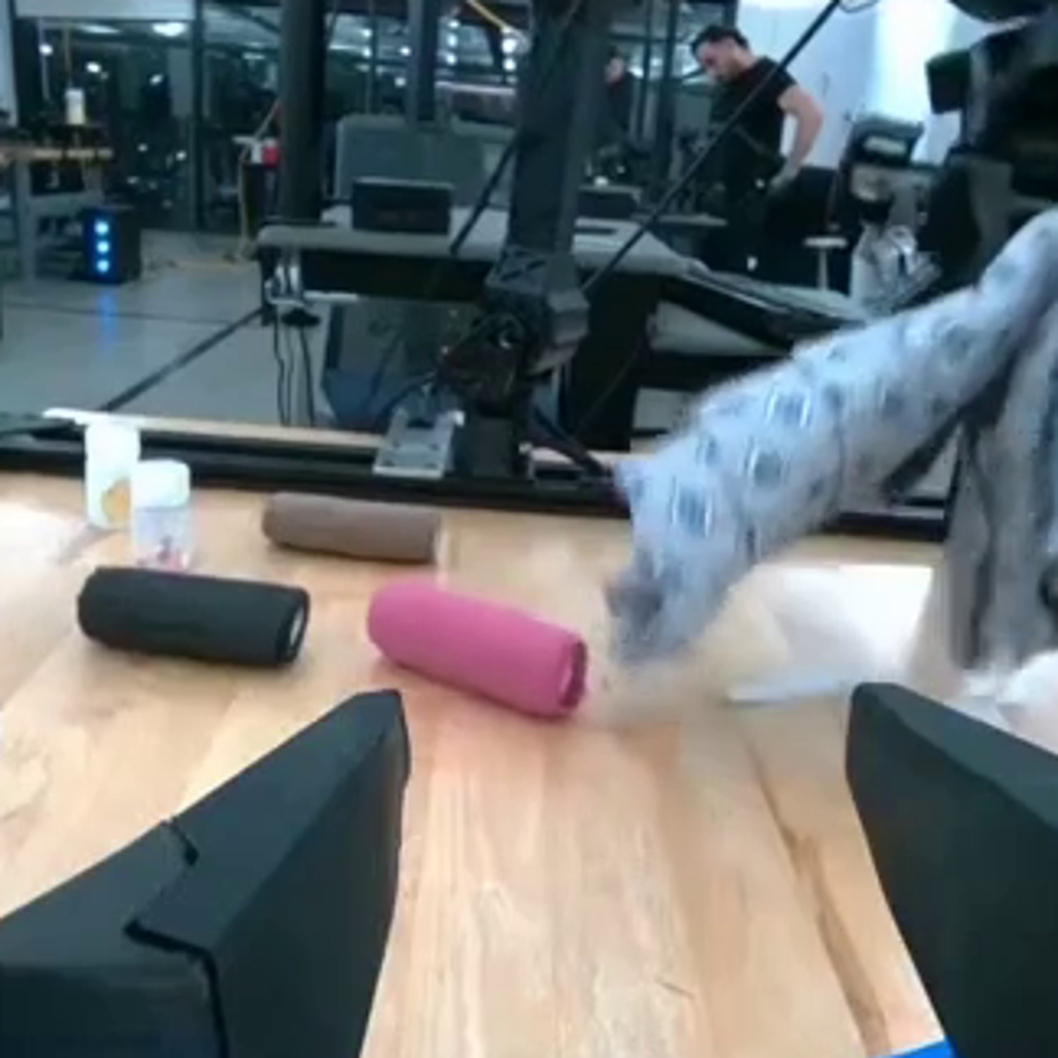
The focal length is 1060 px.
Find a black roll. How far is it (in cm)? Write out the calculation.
Location: (158, 612)
Opposite edges: (79, 604), (306, 630)
Apparent size = sqrt((306 - 79)**2 + (630 - 604)**2) = 228 px
Real size ~ 10.9 cm
Depth = focal length * real size / apparent size = 1060 * 10.9 / 228 = 50.7 cm
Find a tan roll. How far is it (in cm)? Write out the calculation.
Location: (377, 530)
Opposite edges: (266, 519), (438, 538)
Apparent size = sqrt((438 - 266)**2 + (538 - 519)**2) = 173 px
Real size ~ 10.7 cm
Depth = focal length * real size / apparent size = 1060 * 10.7 / 173 = 65.6 cm
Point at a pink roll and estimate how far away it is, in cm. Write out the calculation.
Location: (478, 644)
Opposite edges: (369, 605), (587, 685)
Apparent size = sqrt((587 - 369)**2 + (685 - 605)**2) = 232 px
Real size ~ 11.3 cm
Depth = focal length * real size / apparent size = 1060 * 11.3 / 232 = 51.6 cm
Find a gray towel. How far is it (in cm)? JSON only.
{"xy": [1007, 367], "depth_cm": 45.3}
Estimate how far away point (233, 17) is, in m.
4.650
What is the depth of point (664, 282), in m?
1.218
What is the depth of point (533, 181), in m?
0.698
